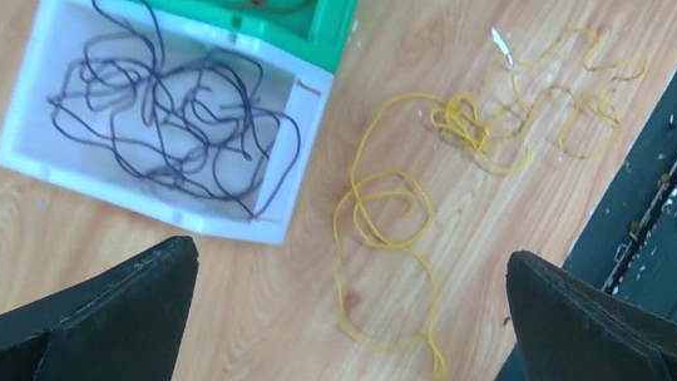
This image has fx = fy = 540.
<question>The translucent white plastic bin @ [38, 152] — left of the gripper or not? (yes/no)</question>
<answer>Yes</answer>
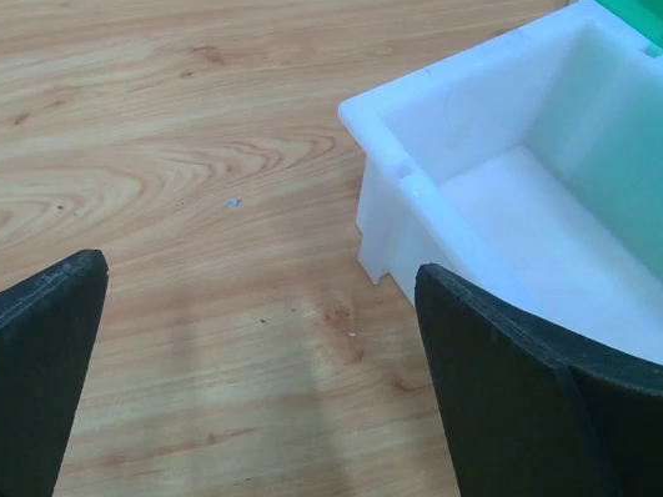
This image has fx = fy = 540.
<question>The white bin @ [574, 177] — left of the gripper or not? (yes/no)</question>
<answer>No</answer>
